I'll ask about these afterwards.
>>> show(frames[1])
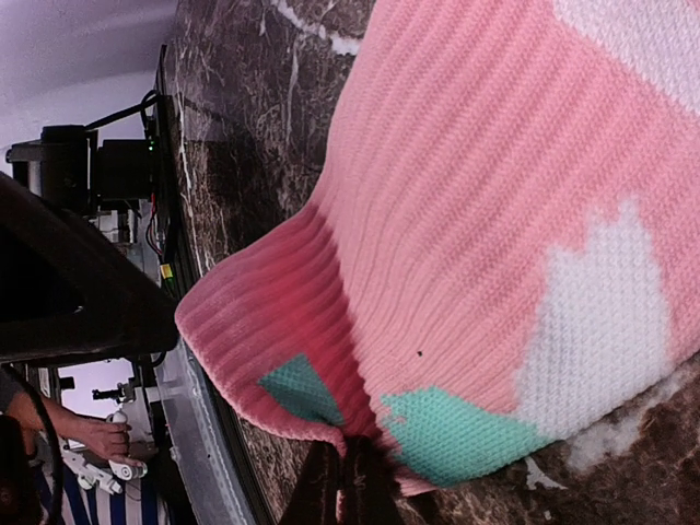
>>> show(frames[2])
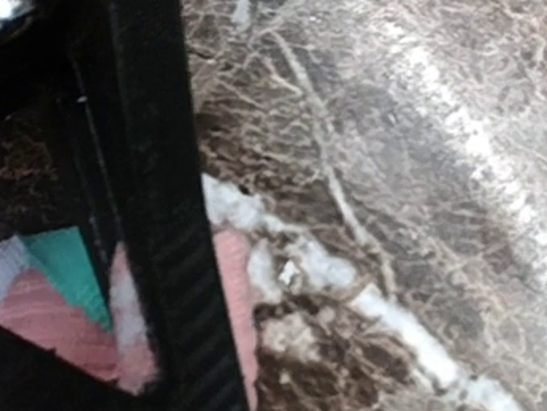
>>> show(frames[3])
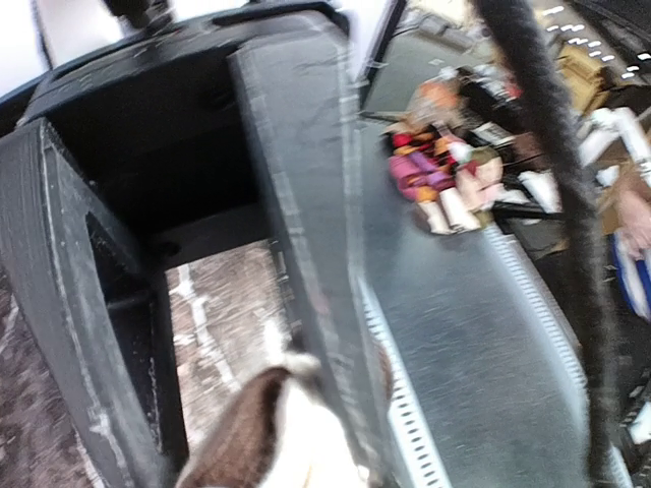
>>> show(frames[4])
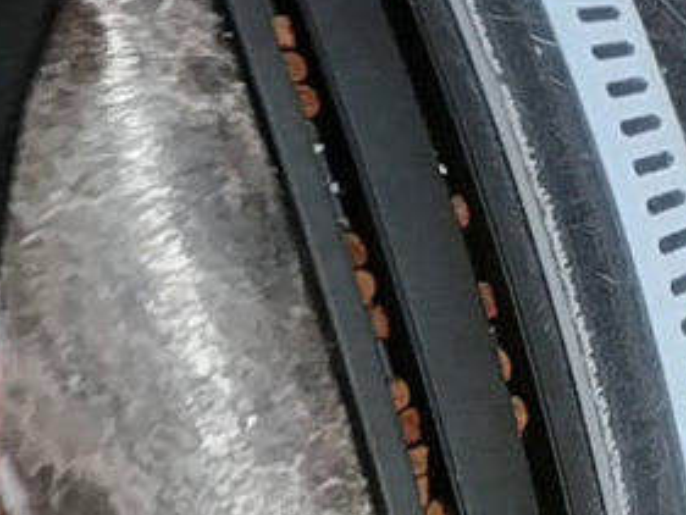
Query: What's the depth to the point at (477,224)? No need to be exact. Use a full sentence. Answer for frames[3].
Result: The camera is separated from the point at (477,224) by 24in.
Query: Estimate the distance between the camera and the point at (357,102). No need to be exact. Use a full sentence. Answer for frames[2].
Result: Looking through the camera, the point at (357,102) is about 4in away.
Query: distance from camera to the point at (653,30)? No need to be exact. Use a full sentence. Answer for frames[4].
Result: The z-distance from the camera to the point at (653,30) is 9in.
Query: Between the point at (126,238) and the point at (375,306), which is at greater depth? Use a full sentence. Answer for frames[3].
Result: Comparing the point at (375,306) and the point at (126,238), the more distant object is the point at (375,306).
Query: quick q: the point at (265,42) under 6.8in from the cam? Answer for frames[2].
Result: yes
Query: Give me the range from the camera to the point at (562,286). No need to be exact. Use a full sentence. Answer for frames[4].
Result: The point at (562,286) is at a depth of 8in.
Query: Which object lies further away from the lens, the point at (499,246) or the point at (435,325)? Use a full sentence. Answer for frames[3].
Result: Comparing how far the point at (499,246) and the point at (435,325) are from the camera, the farther is the point at (499,246).
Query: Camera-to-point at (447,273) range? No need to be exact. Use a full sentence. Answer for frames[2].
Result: The depth of the point at (447,273) is 4in.
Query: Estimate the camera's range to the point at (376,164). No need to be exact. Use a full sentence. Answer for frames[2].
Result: Relative to the camera, the point at (376,164) sits at a depth of 4in.
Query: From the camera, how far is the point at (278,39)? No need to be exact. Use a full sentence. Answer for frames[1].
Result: The point at (278,39) lies at roughly 5in from the camera.
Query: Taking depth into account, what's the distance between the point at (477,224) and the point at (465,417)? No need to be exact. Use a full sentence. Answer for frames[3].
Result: The straight-line distance between the point at (477,224) and the point at (465,417) is 15in.
